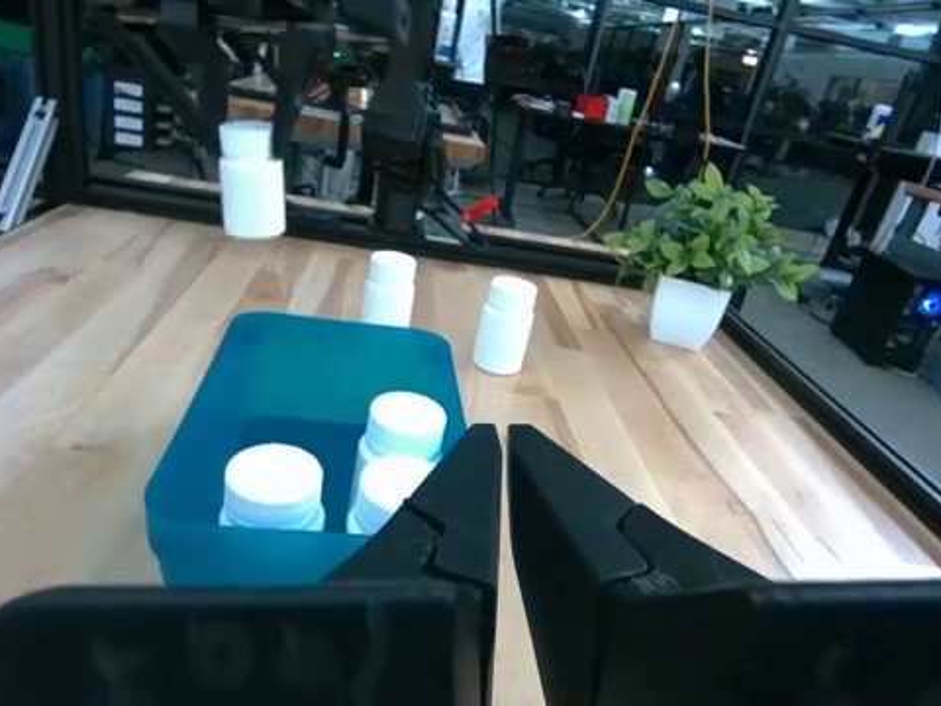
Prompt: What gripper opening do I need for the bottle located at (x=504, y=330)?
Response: 3.7 centimetres.

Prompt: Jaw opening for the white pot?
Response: 6.2 centimetres.

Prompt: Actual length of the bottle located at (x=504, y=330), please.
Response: 7.7 centimetres.

